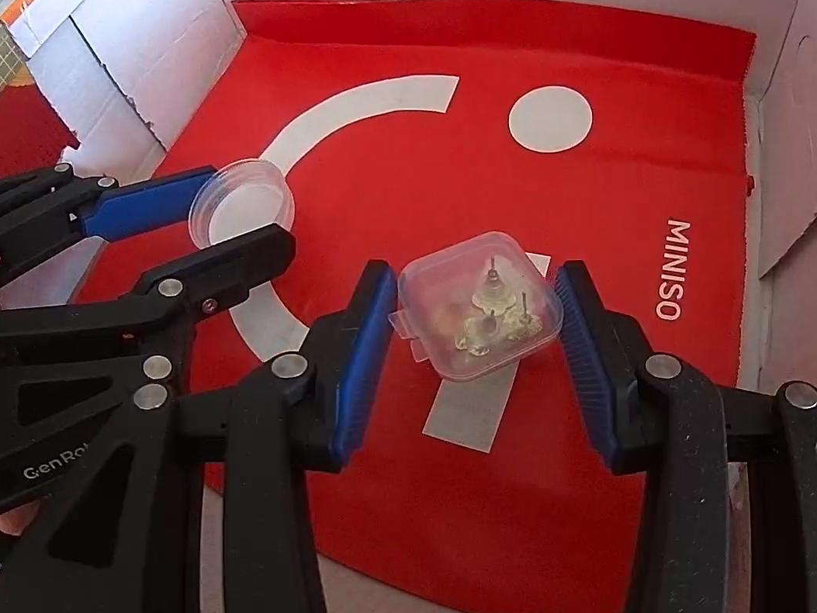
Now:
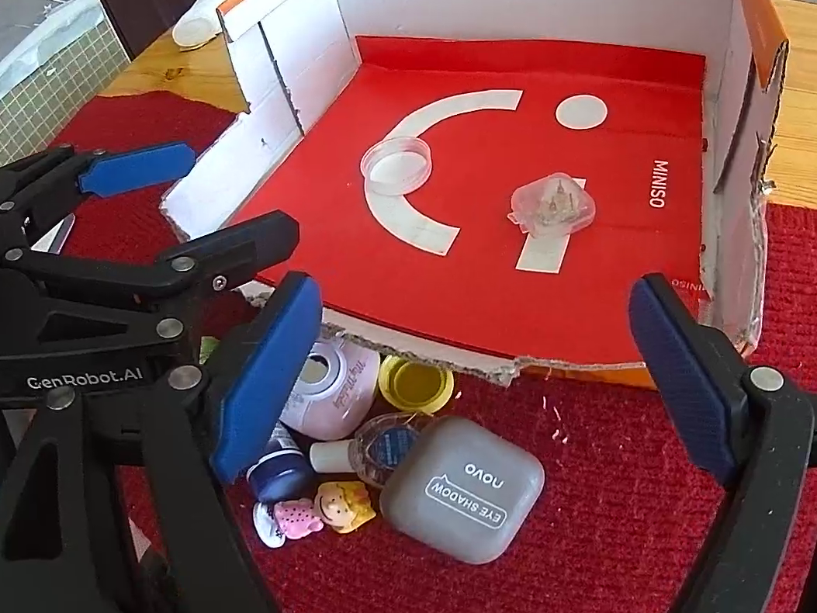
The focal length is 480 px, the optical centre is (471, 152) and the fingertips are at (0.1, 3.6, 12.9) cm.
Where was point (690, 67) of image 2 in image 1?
[730, 47]
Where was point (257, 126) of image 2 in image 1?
[92, 158]
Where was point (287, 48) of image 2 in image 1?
[126, 38]
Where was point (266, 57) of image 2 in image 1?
[91, 62]
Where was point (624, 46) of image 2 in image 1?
[622, 10]
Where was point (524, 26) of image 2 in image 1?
out of view
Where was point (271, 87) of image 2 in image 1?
[107, 99]
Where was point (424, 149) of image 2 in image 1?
[284, 183]
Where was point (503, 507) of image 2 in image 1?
out of view
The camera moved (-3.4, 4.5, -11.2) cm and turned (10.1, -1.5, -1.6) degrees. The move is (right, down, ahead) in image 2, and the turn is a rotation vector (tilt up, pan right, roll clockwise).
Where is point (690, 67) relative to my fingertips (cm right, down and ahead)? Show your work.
In image 1: (730, 47)
Lens distortion: noticeable, but triangulation still works here
Without the rotation = (730, 47) rotated by (-10.1, 1.5, 1.6) degrees = (742, 140)
Parallax in y = 140 - 67 = 73 px
Pixels from centre = 140 - 152 = -12 px
Depth = (focal length × move down - pixels from centre × move ahead) / parallax = (480 × 4.5 - (-12) × (-11.2)) / 73 = (2160 - 134.4) / 73 = 2025.6 / 73 = 27.7 cm
Right of the camera ≈ 13.8 cm
Down from the camera ≈ -5.4 cm
Offset = (right, down, depth) - fingertips = (13.8, -5.4, 27.7) - (0.1, 3.6, 12.9) = (13.7, -9.0, 14.8) cm
If I closed now, would that point be between the fingertips? no
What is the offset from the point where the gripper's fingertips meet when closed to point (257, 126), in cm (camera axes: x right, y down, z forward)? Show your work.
In image 1: (92, 158)
Lens distortion: too large to triangulate
Estimated depth ≈ 28.5 cm
Right of the camera ≈ -13.7 cm
Down from the camera ≈ -1.7 cm
Offset = (right, down, depth) - fingertips = (-13.7, -1.7, 28.5) - (0.1, 3.6, 12.9) = (-13.8, -5.3, 15.6) cm
If I closed now, would that point be between the fingertips? no
